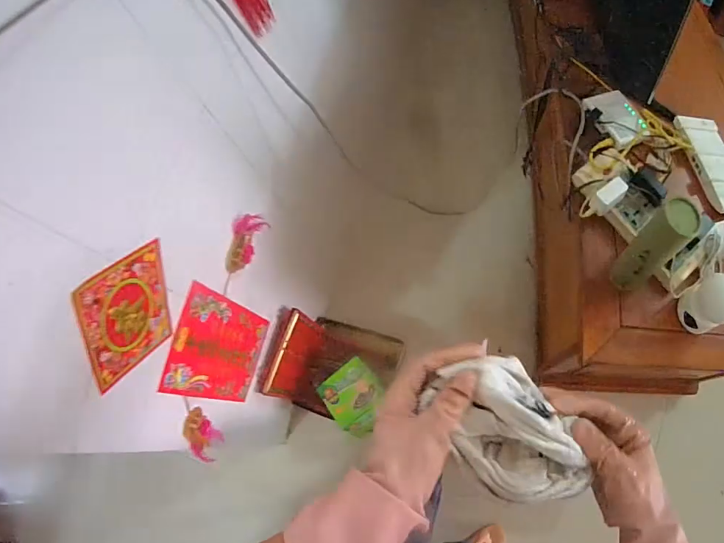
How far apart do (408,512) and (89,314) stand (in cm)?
42.6

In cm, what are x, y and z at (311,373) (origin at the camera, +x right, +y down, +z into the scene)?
(-13.0, 25.8, 112.3)

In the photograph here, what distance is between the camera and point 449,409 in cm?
31.1

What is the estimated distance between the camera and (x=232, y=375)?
844 mm

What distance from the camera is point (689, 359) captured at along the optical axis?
0.561 meters

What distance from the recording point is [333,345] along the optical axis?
1.217 meters

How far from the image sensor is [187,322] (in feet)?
2.212

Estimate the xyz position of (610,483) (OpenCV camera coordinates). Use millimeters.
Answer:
(198, 159, 286)

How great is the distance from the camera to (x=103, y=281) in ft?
1.596

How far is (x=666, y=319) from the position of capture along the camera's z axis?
59.5 centimetres

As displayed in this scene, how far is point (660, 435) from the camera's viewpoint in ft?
3.269

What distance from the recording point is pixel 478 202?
1311 mm

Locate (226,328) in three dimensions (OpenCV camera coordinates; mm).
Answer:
(-247, 98, 794)
